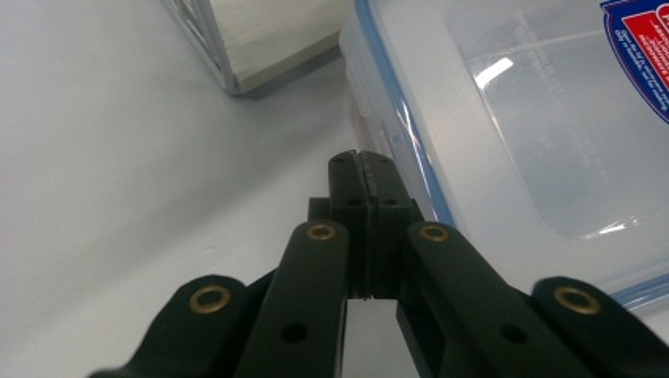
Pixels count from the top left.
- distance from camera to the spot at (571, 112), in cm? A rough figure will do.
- Approximately 18cm.
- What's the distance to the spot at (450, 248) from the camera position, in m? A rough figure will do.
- Roughly 0.07m from the viewpoint.
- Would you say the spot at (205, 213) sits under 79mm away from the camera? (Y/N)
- N
